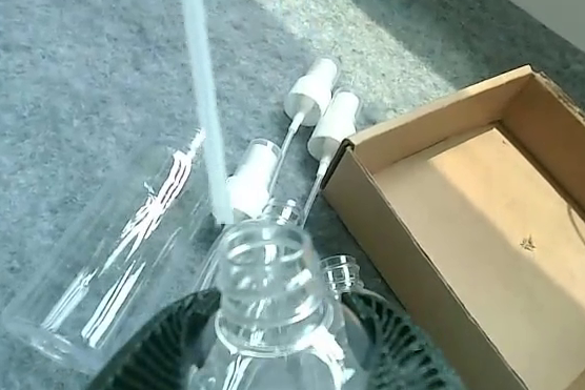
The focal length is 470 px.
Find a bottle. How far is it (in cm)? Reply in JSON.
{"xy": [95, 291], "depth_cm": 19.3}
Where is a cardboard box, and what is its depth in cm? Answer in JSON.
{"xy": [485, 199], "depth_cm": 27.6}
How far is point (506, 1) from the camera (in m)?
0.402
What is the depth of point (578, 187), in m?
0.290
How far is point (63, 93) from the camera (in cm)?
23.7
